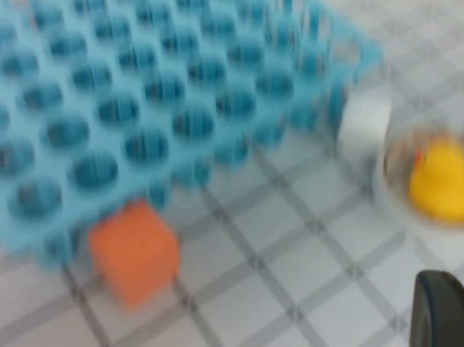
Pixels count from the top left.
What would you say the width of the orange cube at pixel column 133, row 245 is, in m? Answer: 0.044
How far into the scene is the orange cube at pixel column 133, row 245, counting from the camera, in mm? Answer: 307
